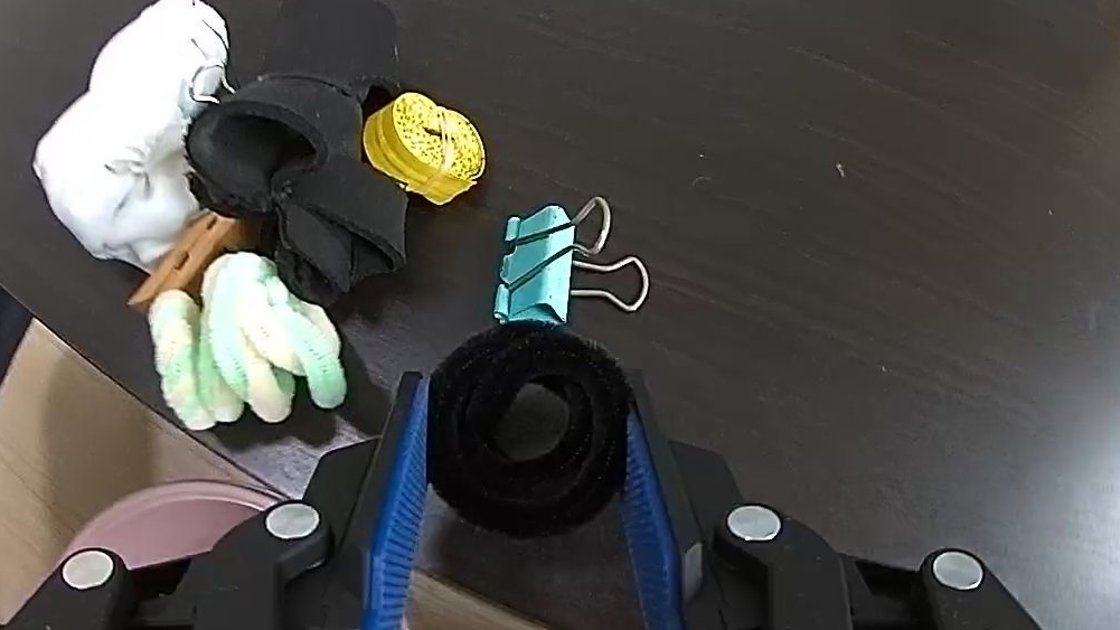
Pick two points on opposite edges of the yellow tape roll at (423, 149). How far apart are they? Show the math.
Physical size: about 2.2 cm
Edge pixels: (403, 189), (443, 107)
Size in the image = sqrt((443 - 403)^2 + (189 - 107)^2) = 91 px
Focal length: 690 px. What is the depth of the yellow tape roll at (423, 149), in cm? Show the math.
Depth = focal length * physical size / size in the image = 690 * 2.2 / 91 = 16.7 cm
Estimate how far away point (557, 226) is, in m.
0.152
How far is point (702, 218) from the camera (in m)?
0.165
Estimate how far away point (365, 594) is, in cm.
7.0
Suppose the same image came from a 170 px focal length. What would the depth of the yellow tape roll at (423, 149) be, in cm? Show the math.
Depth = focal length * physical size / size in the image = 170 * 2.2 / 91 = 4.1 cm
